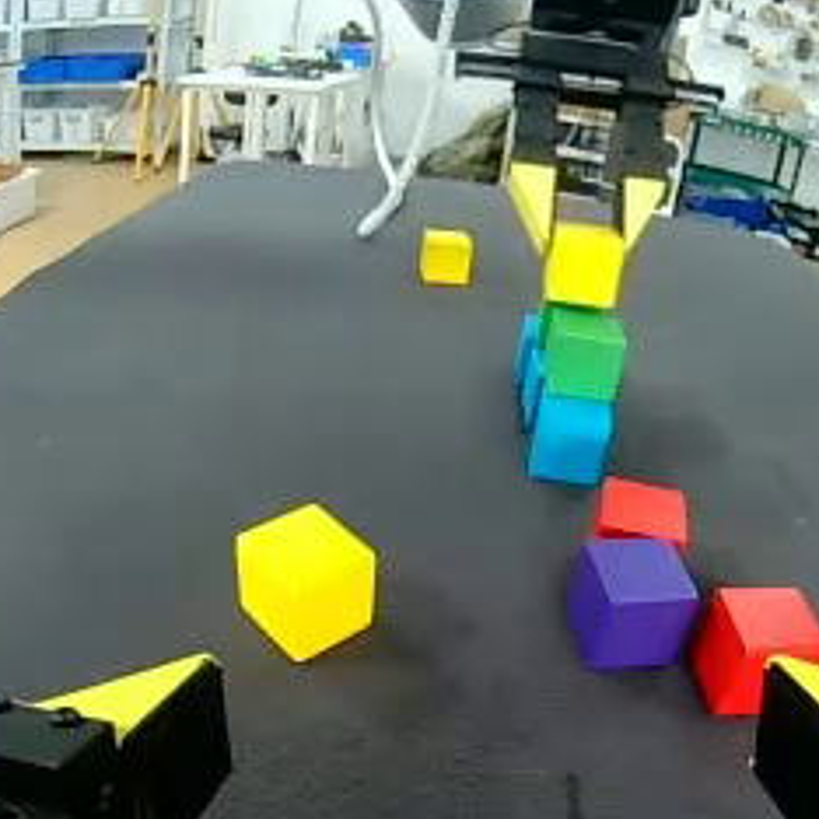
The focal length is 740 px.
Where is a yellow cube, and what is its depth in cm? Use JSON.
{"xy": [302, 579], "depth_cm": 19.5}
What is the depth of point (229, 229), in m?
0.56
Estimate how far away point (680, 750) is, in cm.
19.7
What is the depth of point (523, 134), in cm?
33.4
